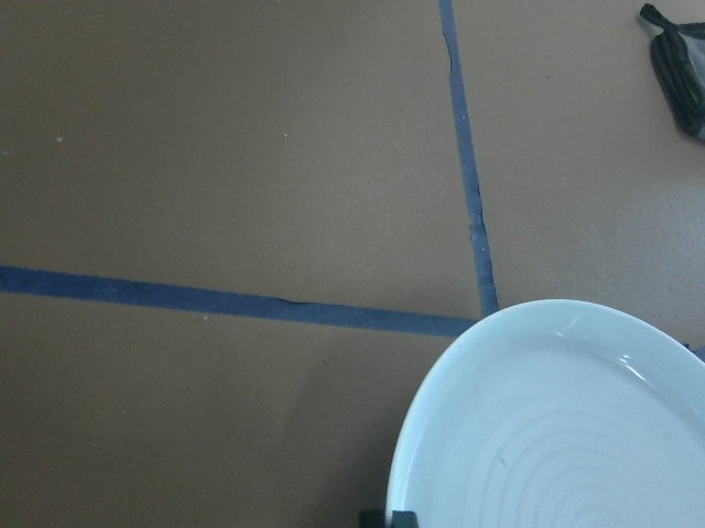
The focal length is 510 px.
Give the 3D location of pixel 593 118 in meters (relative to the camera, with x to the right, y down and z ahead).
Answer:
(0.160, -0.100, 0.342)

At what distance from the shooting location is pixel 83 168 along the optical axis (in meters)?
0.208

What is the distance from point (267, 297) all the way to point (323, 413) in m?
0.052

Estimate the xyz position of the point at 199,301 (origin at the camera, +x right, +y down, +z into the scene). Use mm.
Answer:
(-60, 14, 202)

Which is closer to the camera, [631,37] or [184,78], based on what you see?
[184,78]

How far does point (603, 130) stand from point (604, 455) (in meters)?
0.222

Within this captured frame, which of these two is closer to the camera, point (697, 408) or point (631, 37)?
point (697, 408)

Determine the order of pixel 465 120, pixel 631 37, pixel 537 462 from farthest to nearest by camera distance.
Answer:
pixel 631 37 > pixel 465 120 > pixel 537 462

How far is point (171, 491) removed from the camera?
17.3 centimetres

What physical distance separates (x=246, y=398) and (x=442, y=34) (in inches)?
10.04

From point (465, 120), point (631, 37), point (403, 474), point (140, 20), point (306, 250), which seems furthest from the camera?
point (631, 37)

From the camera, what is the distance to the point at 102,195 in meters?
0.206

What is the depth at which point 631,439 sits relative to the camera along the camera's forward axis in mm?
216

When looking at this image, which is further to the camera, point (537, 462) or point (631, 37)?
point (631, 37)

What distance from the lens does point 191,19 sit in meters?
0.259

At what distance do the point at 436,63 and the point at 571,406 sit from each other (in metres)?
0.210

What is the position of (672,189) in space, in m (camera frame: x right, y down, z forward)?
(0.213, -0.052, 0.340)

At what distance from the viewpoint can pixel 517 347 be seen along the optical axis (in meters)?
0.210

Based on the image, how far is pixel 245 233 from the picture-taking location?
0.221 metres

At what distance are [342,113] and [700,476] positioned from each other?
9.26 inches

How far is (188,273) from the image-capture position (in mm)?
206

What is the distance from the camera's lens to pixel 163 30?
0.251 m

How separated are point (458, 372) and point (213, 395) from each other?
0.306ft
